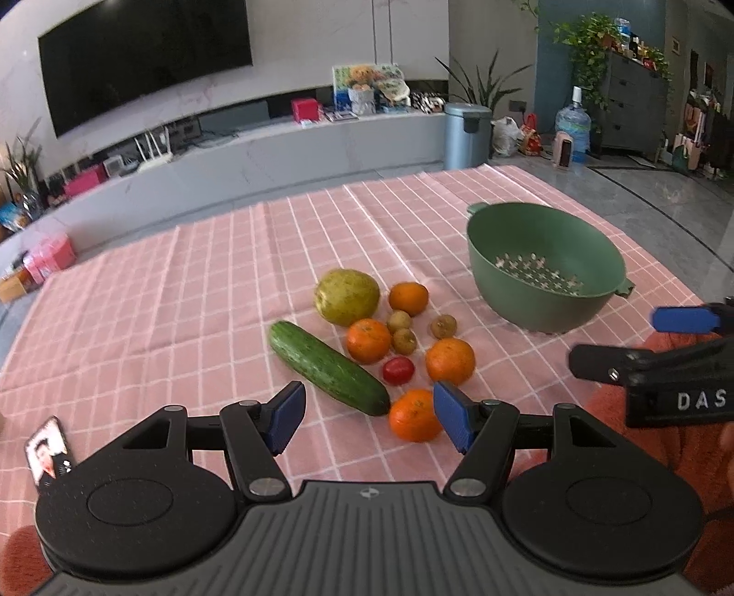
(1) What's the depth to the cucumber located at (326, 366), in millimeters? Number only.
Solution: 292
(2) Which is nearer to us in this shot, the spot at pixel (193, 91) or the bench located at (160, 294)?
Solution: bench located at (160, 294)
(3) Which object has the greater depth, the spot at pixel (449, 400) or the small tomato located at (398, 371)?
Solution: small tomato located at (398, 371)
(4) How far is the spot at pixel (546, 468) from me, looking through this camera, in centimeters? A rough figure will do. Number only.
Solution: 6
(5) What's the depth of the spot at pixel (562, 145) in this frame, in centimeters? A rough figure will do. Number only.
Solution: 174
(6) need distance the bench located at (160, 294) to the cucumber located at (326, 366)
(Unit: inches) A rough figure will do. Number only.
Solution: 12
